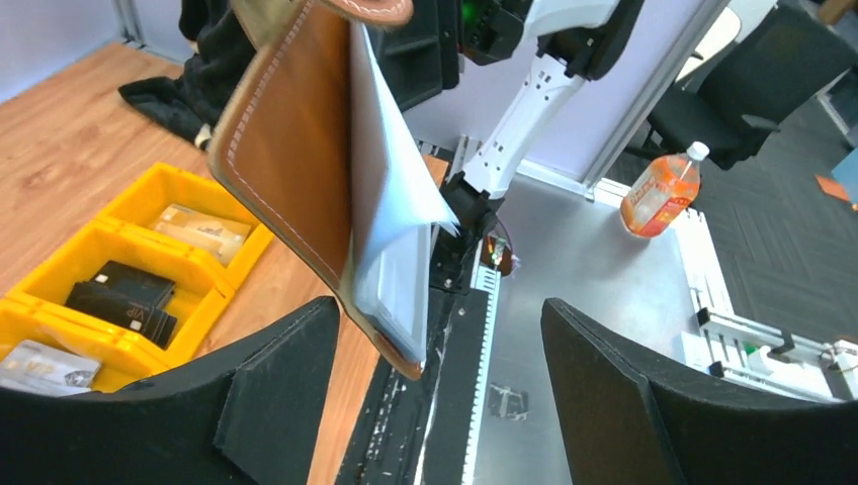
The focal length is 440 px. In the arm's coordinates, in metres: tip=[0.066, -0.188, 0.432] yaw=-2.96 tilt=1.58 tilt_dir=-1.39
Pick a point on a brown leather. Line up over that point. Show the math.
Brown leather: pixel (278, 149)
Spot straight below the gripper: (410, 359)
Gap right in the image: about -0.050 m
Gap up in the image: about 0.005 m
Image right, in the arm's axes = (cos(yaw), sin(yaw)) = (cos(-2.96), sin(-2.96)) = (-0.984, -0.181)
Image up, in the arm's axes = (-sin(yaw), cos(yaw)) = (0.181, -0.984)
Move = gap right * image right + gap up * image up = -0.050 * (-0.984, -0.181) + 0.005 * (0.181, -0.984) = (0.050, 0.004) m
Target = tip + move = (0.066, -0.188) + (0.050, 0.004) = (0.116, -0.184) m
Length of the move = sqrt(0.050^2 + 0.004^2) = 0.050 m
Lined up already (within 0.02 m)? 0.050 >= 0.02, so no
